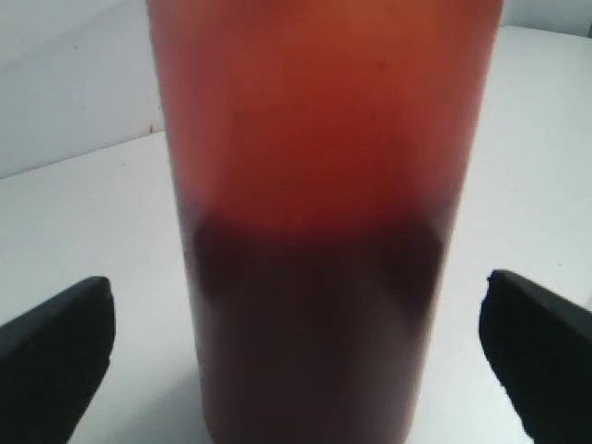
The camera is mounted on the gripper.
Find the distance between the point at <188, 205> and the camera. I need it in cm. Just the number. 10
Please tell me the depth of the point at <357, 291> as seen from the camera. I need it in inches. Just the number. 4
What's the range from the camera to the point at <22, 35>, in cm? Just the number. 24
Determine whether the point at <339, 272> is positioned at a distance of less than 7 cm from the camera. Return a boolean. false
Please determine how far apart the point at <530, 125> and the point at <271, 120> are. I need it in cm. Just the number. 36
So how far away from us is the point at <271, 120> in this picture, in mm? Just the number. 77
